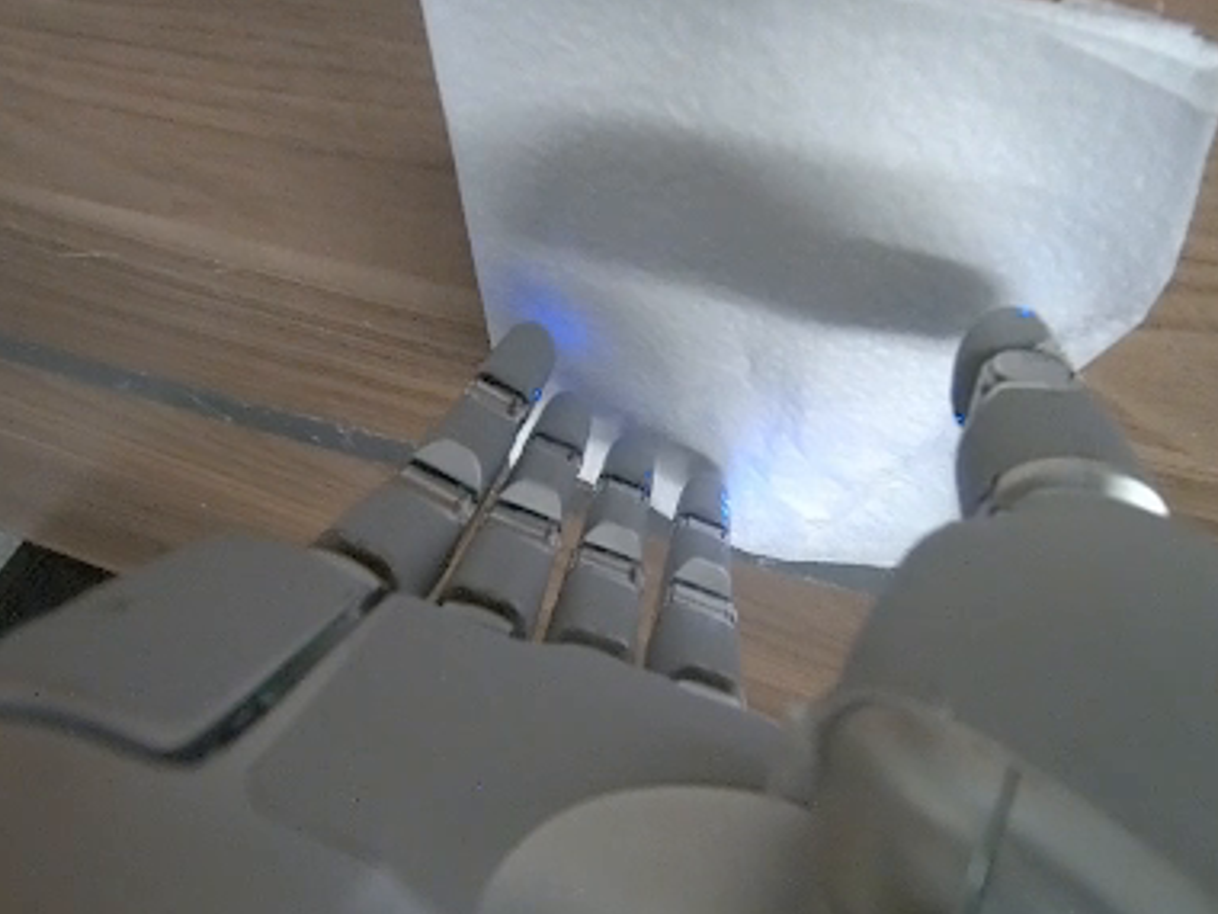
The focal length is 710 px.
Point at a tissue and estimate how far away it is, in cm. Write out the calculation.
Pixel: (815, 232)
Edges: (463, 213), (1152, 305)
Apparent size = √((1152 − 463)² + (305 − 213)²) = 695 px
True size ≈ 14.8 cm
Depth = focal length × true size ÷ apparent size = 710 × 14.8 ÷ 695 = 15.1 cm
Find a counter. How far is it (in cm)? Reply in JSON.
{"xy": [1, 133], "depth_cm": 21.2}
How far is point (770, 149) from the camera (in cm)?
13.8
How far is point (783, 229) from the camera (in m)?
0.149
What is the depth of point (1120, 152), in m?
0.119
